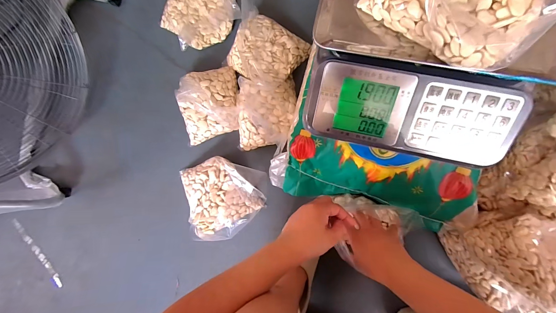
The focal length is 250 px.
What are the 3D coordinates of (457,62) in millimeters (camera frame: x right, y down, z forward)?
(217, -114, 300)

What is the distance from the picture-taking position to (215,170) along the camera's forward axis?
0.592 meters

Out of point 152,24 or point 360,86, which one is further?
point 152,24

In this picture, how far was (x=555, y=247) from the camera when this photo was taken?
42.3cm

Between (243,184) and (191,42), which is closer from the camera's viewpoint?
(243,184)

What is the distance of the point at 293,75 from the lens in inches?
24.38

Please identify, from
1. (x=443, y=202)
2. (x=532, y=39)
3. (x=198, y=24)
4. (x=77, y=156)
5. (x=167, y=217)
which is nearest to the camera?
(x=532, y=39)

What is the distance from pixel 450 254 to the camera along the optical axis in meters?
0.546

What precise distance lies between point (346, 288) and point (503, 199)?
389 millimetres

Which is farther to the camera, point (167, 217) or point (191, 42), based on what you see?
point (167, 217)

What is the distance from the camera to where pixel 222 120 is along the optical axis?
1.955ft

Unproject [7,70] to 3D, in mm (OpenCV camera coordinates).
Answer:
(-538, -172, 496)

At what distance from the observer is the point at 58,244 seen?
0.725 metres

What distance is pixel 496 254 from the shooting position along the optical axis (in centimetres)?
44.5

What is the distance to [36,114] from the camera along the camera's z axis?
0.553 meters

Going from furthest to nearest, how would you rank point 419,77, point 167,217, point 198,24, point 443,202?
point 167,217
point 198,24
point 443,202
point 419,77

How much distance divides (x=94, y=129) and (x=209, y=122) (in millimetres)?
330

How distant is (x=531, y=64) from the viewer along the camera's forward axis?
0.328 m

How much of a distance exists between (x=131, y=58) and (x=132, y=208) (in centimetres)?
43.2

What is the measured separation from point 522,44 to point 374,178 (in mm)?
280

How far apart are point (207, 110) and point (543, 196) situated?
66.0cm

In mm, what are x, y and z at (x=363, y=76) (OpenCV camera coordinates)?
(132, -124, 383)

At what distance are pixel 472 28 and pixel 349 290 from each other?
58.8cm
